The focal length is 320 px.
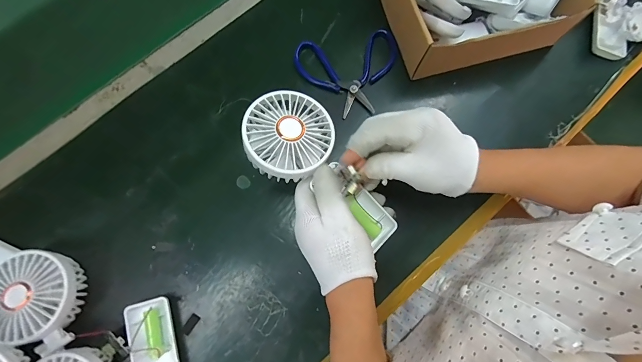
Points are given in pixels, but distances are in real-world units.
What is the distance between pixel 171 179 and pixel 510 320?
0.367m

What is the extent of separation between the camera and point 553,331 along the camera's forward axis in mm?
196

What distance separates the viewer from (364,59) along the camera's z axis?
1.358 ft

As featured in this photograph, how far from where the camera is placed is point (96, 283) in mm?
355

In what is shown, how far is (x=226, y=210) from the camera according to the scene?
378mm

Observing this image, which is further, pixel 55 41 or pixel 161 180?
pixel 55 41

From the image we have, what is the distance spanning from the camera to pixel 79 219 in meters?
0.373

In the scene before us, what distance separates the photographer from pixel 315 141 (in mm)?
309

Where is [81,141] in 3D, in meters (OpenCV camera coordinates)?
(-0.290, -0.048, 0.393)

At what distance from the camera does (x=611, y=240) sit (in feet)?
0.705

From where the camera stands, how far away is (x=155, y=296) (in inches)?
13.81

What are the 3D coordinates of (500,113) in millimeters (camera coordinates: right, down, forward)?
(228, -85, 398)

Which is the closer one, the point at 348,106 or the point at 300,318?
the point at 300,318

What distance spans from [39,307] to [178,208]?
15.6 centimetres

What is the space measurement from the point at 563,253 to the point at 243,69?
0.390 m

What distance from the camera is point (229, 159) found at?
0.388 meters

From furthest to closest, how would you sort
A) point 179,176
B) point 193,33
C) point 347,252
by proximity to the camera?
point 193,33, point 179,176, point 347,252

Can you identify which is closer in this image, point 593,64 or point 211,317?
point 211,317

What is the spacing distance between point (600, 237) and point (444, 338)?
136 millimetres

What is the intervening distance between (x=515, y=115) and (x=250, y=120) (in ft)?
1.077

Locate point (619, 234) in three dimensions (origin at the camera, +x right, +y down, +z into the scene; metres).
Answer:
(0.210, 0.038, 0.216)

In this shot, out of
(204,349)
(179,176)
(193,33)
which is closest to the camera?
(204,349)

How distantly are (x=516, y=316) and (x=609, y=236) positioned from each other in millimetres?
86
